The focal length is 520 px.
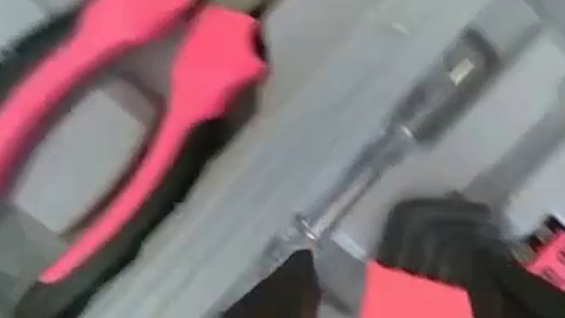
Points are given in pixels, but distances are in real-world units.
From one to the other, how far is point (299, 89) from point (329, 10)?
0.021 meters

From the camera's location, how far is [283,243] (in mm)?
148

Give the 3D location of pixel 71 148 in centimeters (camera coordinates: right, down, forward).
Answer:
(-5.3, -0.2, 14.0)

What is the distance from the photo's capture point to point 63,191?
142mm

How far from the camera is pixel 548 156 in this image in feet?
0.465

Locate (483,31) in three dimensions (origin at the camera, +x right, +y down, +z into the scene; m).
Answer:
(0.055, -0.035, 0.139)

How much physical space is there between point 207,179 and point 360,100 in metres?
0.046

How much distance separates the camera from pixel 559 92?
5.60 inches

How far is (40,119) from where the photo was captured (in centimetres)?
13.8

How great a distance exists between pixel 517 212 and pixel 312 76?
7.0 cm

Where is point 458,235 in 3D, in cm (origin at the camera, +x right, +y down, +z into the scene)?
(5.0, 2.2, 14.2)

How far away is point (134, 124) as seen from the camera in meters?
0.138

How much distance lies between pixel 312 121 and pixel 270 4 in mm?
31

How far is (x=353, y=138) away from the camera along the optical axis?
0.138 m

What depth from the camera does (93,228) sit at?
143 millimetres

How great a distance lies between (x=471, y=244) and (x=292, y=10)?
0.262 feet

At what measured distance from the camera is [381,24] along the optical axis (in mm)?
133
